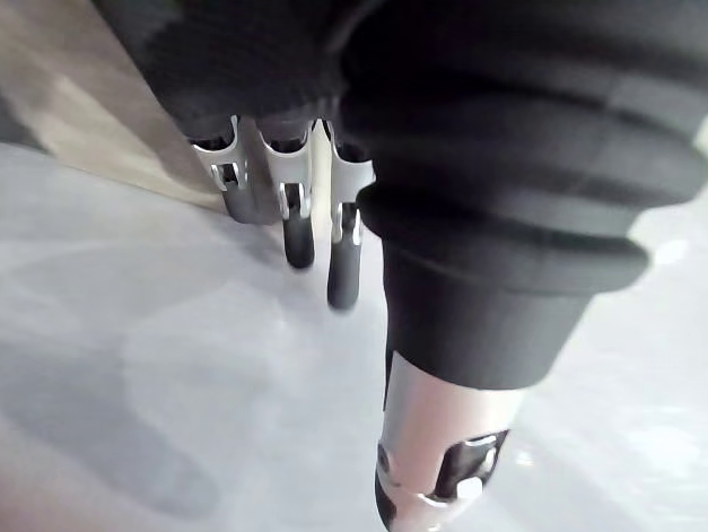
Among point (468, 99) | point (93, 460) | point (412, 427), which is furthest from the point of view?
point (93, 460)

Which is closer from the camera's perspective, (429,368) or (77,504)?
(429,368)

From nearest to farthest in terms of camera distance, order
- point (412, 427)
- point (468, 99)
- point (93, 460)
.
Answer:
point (468, 99)
point (412, 427)
point (93, 460)

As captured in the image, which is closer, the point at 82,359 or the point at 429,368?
the point at 429,368

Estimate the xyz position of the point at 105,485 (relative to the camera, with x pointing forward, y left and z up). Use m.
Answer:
(0.097, 0.071, -0.062)

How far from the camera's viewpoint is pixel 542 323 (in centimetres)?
5.9

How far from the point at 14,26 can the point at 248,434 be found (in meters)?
0.151

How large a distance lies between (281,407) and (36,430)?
0.071 metres

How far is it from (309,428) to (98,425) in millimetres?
63

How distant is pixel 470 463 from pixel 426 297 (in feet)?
0.142

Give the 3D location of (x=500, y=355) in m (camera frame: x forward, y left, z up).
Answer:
(0.062, -0.027, -0.016)

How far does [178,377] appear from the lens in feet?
0.367

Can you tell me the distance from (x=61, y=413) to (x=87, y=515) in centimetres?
3.0

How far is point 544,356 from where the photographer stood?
63 mm

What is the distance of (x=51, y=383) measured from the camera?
4.25 inches

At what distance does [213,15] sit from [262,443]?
4.40 inches

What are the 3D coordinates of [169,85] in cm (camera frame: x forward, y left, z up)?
(9.5, 4.9, 4.8)

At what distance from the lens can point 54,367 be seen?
0.110 metres

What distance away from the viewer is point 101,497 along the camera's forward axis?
0.095 meters

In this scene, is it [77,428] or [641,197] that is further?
[77,428]

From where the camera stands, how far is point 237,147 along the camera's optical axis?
131mm

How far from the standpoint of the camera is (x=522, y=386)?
0.215 feet

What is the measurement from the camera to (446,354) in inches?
2.58
